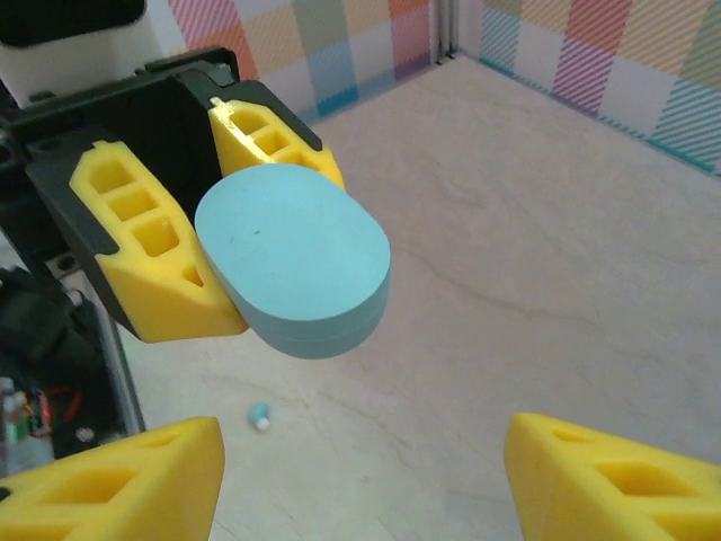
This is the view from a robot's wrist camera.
case in view: Y
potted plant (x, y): can't see any potted plant
